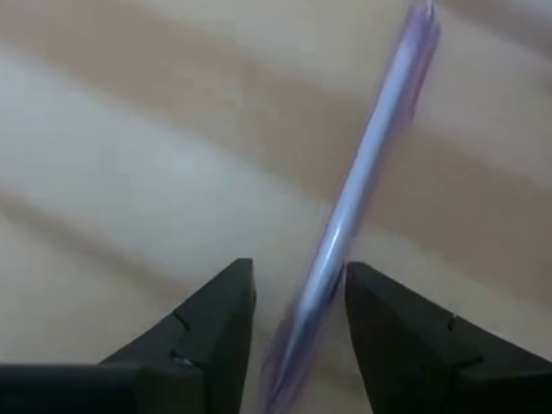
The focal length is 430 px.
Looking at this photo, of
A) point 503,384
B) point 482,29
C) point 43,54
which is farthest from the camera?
point 482,29

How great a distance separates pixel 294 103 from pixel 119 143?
0.05 meters

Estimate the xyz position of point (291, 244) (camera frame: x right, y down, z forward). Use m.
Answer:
(0.004, 0.009, 0.102)

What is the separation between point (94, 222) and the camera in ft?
0.31

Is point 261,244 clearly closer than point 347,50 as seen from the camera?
Yes

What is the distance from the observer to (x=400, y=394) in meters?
0.07

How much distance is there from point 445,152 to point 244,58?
0.198 feet

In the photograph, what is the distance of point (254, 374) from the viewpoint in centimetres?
9.1

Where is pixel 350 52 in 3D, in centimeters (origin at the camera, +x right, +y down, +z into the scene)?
(2.1, -4.5, 12.4)

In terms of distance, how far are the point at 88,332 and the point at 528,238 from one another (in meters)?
0.11

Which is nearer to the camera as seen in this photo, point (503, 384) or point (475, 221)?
point (503, 384)

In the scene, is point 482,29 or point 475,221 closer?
point 475,221

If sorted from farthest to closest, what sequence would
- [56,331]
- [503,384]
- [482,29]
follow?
[482,29]
[56,331]
[503,384]

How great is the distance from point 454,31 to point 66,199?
0.12 metres

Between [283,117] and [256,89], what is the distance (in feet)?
0.04

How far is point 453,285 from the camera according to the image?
0.347 ft

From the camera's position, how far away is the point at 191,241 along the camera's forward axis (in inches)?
3.88

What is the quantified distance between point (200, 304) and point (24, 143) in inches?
2.36

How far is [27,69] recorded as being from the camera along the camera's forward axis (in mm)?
105

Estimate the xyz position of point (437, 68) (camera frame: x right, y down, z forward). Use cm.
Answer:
(4.7, -4.1, 12.7)

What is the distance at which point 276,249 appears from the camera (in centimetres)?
10.1

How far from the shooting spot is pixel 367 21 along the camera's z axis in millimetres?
129

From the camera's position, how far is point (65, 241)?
0.306 feet
